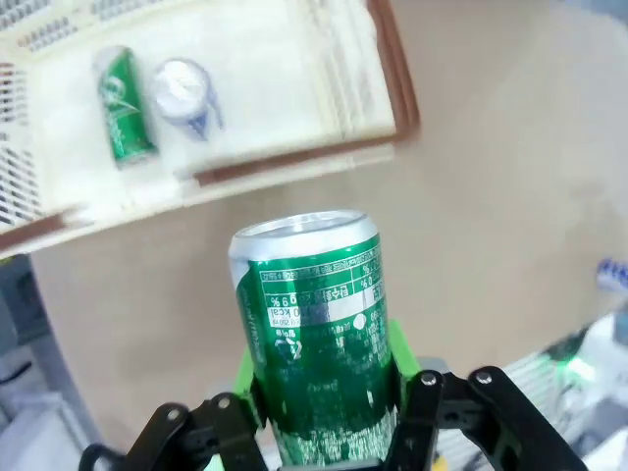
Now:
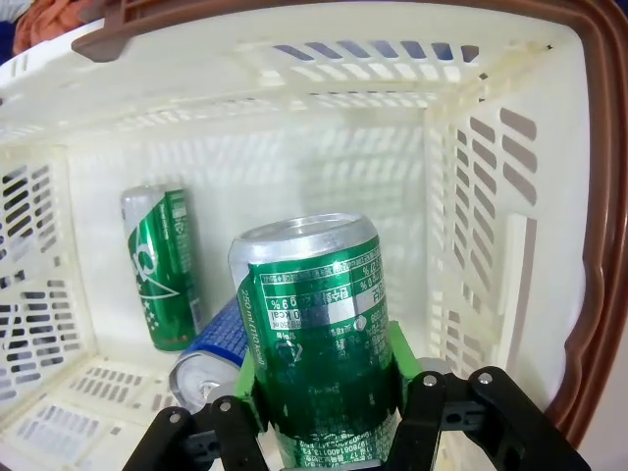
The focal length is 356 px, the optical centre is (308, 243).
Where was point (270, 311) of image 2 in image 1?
moved
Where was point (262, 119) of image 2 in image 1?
[185, 12]
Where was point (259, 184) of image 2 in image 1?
[187, 46]
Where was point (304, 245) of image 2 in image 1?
moved
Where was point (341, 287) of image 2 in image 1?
moved
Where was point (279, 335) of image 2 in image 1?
moved
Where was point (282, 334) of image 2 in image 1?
moved
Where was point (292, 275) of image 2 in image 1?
moved
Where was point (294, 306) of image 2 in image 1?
moved
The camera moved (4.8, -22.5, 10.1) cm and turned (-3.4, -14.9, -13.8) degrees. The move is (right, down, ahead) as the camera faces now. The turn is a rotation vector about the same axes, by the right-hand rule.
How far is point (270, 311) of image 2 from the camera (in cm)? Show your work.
Match in image 1: it moved, so can't triangulate
Depth ≈ 10.5 cm
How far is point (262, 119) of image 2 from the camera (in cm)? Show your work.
Match in image 1: (185, 12)
Lens distortion: too large to triangulate
Depth ≈ 24.7 cm
